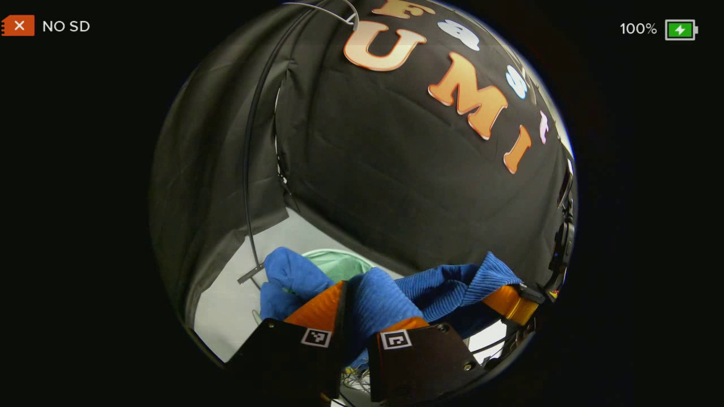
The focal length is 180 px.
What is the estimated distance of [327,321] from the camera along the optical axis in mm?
81

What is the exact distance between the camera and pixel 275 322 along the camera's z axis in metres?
0.066

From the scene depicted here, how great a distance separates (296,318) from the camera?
0.266 ft

